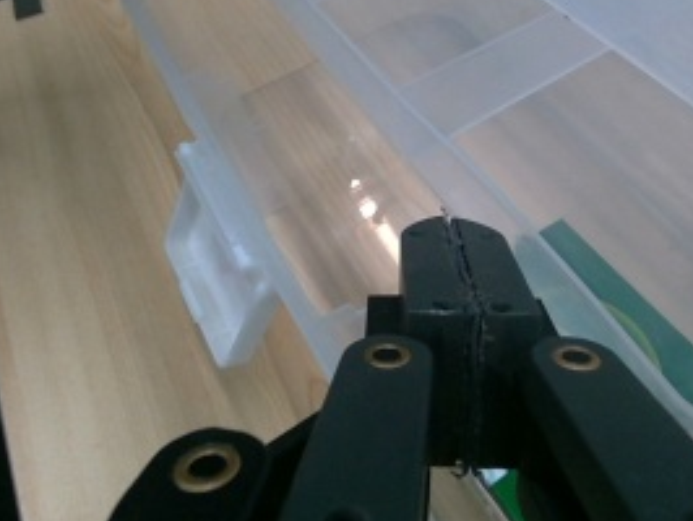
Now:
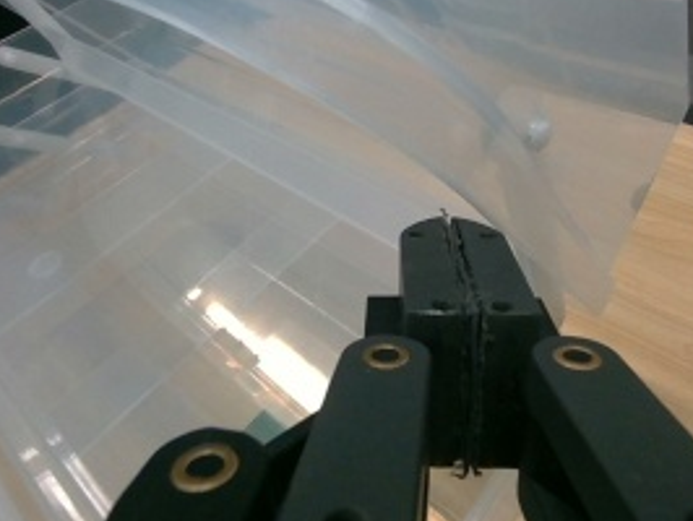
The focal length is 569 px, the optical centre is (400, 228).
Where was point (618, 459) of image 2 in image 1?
on the gripper
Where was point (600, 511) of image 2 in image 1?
on the gripper
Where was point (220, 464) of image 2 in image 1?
on the gripper
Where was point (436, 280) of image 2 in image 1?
on the gripper
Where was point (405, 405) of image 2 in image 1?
on the gripper
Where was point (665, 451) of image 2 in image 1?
on the gripper
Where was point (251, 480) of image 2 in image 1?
on the gripper
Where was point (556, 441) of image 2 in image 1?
on the gripper
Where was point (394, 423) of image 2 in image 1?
on the gripper
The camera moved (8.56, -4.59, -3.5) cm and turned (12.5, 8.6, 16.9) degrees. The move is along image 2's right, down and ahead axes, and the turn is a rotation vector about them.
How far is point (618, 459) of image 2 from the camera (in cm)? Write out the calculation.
Match in image 1: it moves with the camera, so can't triangulate
Depth by eye: about 5.7 cm
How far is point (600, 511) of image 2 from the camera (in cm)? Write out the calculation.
Match in image 1: it moves with the camera, so can't triangulate
Depth by eye: about 5.6 cm
